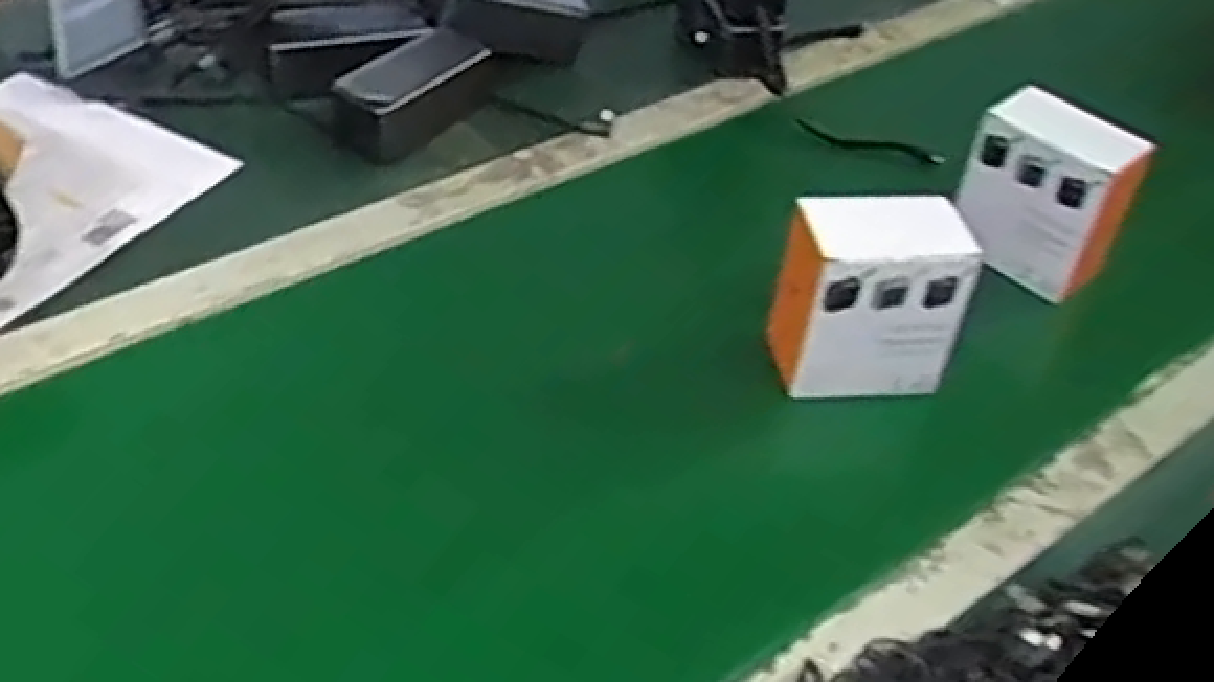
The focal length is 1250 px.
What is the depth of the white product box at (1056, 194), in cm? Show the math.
Opposite edges: (1080, 107), (1000, 273)
Physical size ≈ 13.2 cm
Size in the image = sqrt((1080 - 1000)^2 + (273 - 107)^2) = 184 px
Distance = focal length * physical size / size in the image = 1250 * 13.2 / 184 = 89.7 cm
